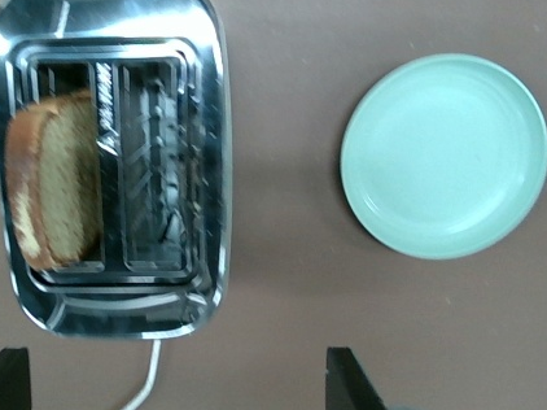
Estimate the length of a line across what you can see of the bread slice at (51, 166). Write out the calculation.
True span ≈ 10.4 cm
Endpoints: (48, 98), (57, 267)
Span in pixels = sqrt((57 - 48)^2 + (267 - 98)^2) = 169 px
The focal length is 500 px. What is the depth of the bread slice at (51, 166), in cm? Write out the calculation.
Distance from the camera = focal length * true span / span in pixels = 500 * 10.4 / 169 = 30.8 cm
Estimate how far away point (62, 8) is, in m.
0.31
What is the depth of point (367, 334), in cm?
54.6
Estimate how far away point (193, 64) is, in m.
0.32
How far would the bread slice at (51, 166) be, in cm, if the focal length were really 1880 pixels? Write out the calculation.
Distance from the camera = focal length * true span / span in pixels = 1880 * 10.4 / 169 = 115.7 cm
